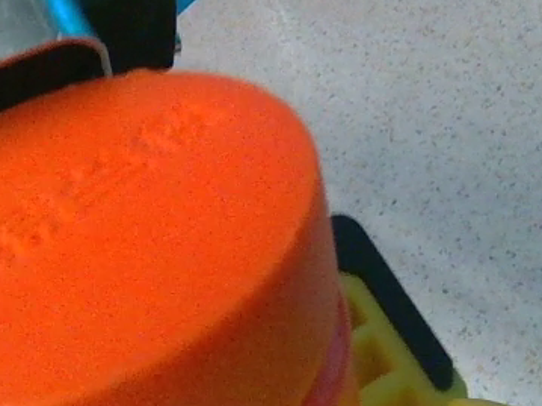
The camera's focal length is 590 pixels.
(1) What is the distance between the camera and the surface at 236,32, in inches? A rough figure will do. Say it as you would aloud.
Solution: Twenty-six inches.
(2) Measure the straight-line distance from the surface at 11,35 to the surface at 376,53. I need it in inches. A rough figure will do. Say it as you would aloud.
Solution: Twenty inches.
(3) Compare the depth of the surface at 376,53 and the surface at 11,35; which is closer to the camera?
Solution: The surface at 11,35.
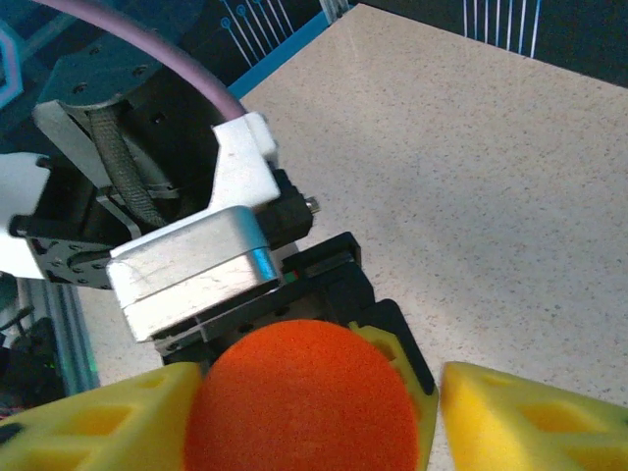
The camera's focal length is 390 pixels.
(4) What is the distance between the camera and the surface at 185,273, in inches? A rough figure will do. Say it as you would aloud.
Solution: Four inches.
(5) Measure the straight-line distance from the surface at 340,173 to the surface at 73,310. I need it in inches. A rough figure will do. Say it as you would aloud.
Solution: Eighteen inches.
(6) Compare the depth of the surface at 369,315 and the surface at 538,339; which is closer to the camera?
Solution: The surface at 369,315.
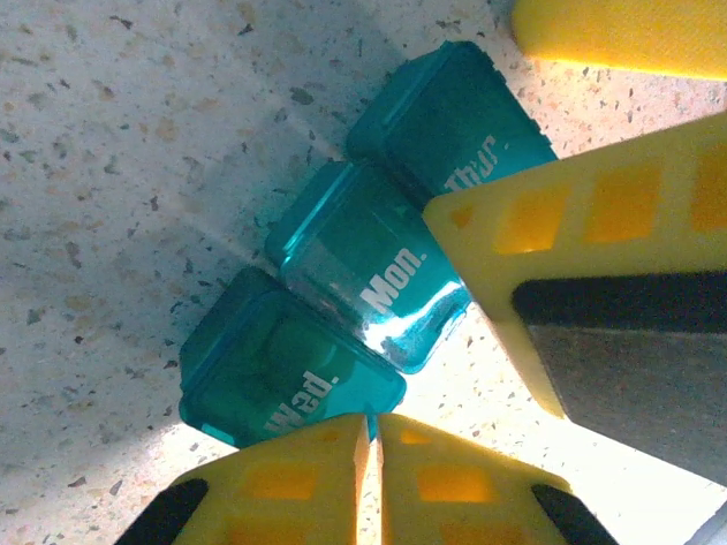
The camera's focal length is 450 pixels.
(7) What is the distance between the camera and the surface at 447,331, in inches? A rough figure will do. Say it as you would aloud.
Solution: Four inches.
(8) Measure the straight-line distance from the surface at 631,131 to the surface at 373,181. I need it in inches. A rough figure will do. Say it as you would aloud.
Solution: Four inches.
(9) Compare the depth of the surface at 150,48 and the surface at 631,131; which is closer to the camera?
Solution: The surface at 150,48.
